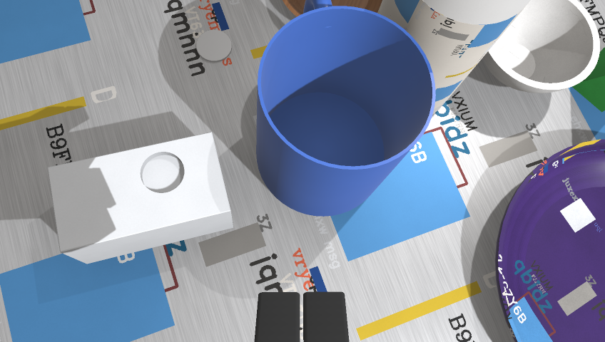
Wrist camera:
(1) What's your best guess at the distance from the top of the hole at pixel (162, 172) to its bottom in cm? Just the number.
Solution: 0.6
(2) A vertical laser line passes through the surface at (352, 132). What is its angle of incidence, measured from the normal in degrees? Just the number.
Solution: 0
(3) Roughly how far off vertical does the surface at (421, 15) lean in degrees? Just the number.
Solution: 0
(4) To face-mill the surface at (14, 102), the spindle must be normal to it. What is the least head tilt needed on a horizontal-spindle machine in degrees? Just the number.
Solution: 90
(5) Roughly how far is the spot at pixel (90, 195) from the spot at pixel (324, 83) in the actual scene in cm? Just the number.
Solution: 15.7
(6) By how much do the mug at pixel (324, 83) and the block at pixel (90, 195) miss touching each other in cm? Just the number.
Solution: 2.4
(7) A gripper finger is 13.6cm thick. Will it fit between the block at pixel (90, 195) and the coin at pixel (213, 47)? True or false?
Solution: false
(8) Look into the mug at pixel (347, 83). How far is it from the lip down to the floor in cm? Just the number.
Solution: 9.6
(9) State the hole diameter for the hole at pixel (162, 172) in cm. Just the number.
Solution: 2.3
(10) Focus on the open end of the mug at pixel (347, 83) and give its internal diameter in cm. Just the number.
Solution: 8.3
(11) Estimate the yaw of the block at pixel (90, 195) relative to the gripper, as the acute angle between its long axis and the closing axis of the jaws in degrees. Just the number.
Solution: 15
